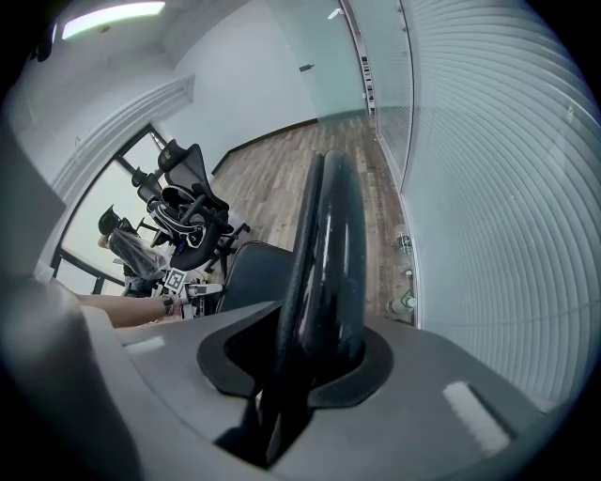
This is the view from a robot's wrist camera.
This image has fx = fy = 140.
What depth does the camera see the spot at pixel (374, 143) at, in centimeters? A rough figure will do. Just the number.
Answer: 139
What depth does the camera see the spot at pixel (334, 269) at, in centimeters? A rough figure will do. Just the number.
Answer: 6
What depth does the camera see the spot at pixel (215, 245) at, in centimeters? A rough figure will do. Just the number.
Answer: 83
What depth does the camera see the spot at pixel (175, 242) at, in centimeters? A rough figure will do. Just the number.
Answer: 84
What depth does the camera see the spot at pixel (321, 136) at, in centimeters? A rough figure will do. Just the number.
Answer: 185
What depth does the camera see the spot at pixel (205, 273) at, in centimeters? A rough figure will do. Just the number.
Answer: 125
